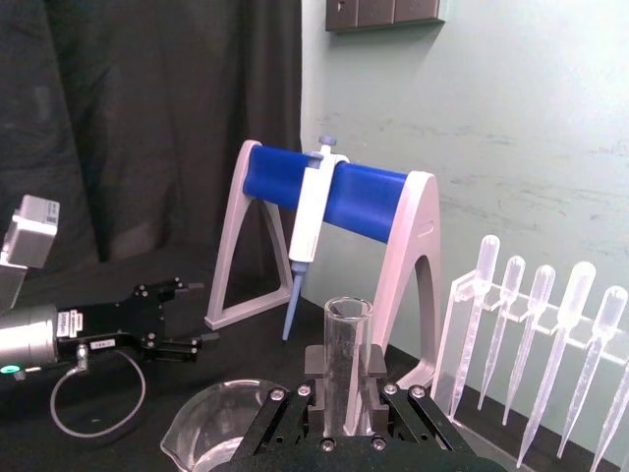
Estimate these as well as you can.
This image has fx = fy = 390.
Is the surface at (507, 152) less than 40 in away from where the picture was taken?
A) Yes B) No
A)
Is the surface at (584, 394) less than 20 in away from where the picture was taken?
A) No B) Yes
B)
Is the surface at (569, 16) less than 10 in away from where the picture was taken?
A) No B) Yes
A)
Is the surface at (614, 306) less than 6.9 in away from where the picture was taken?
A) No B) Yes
A)
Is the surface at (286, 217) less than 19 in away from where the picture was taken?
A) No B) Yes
A)
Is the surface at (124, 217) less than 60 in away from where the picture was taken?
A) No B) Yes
B)
